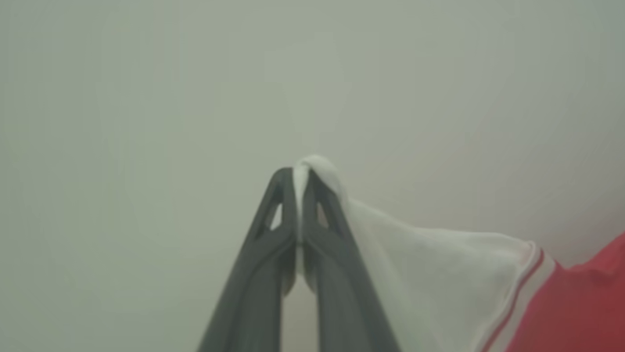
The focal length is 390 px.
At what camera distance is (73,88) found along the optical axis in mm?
315

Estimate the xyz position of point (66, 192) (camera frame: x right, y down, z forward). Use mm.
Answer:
(-196, 13, 304)

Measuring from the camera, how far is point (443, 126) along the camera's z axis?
37.8cm

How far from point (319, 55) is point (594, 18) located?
0.267m

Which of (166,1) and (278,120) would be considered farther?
(166,1)

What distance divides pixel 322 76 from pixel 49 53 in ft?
0.764

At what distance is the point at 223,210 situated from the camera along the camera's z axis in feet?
1.059

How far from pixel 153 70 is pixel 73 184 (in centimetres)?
11.5

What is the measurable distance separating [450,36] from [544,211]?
171 mm

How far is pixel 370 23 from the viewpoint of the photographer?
0.324 meters

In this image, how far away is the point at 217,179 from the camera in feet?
1.032

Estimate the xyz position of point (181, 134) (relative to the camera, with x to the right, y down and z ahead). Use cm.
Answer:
(-10.3, -3.3, 30.1)

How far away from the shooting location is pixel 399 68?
1.036 feet

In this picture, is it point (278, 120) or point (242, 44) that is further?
point (242, 44)

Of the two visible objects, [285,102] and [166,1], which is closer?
[285,102]

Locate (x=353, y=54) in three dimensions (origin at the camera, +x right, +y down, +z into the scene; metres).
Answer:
(0.035, -0.100, 0.307)

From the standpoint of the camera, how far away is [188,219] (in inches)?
12.91

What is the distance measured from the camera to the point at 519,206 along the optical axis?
1.046 feet

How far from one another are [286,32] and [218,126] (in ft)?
0.335

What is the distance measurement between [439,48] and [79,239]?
33.5cm

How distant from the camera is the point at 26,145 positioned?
0.925 ft
